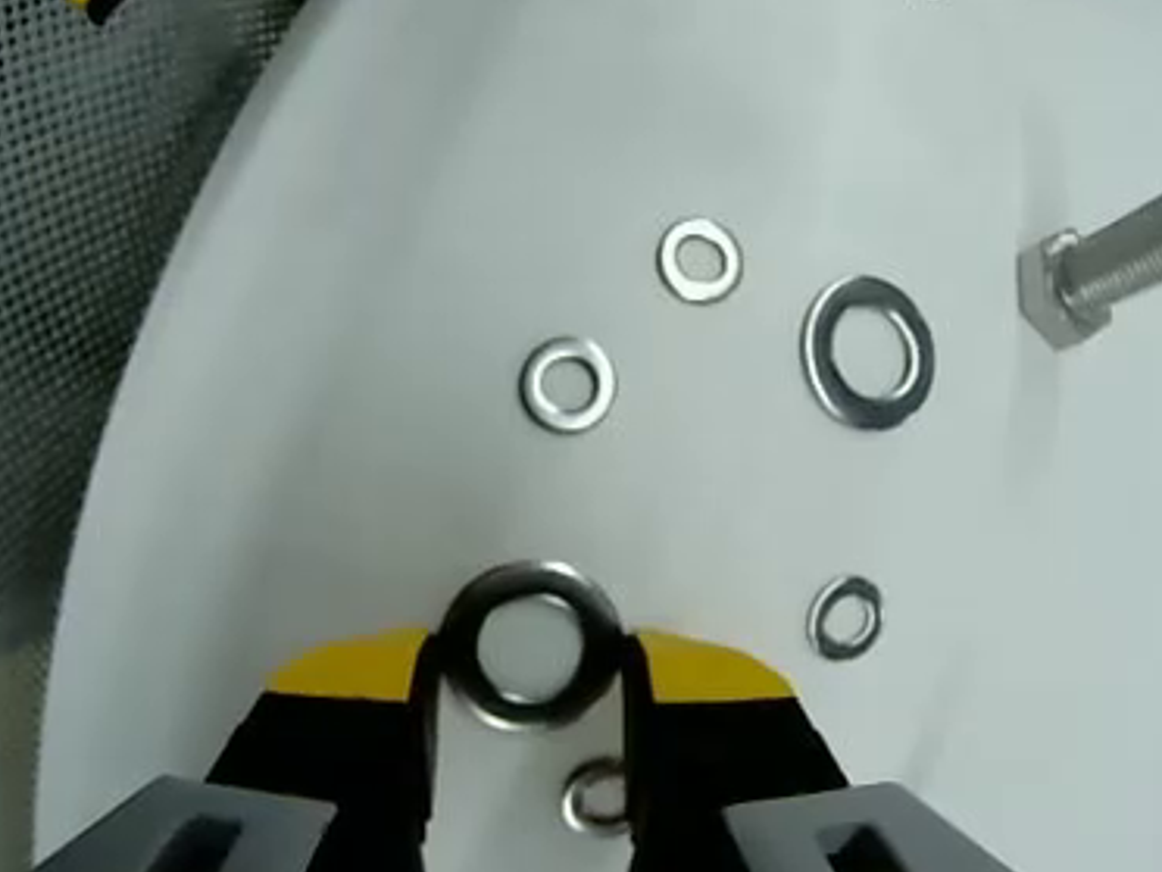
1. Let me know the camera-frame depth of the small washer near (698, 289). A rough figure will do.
Looks like 14 centimeters.
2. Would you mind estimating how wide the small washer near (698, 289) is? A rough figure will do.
It's about 2 centimeters across.
